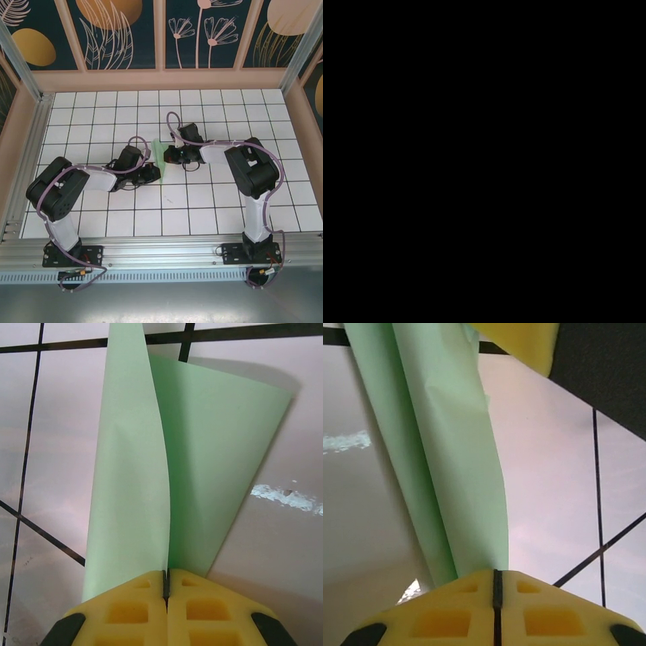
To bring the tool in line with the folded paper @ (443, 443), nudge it left.
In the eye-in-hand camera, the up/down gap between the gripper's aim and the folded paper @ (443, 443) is 0.036m up.
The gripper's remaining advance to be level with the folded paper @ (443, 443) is 0.016m.
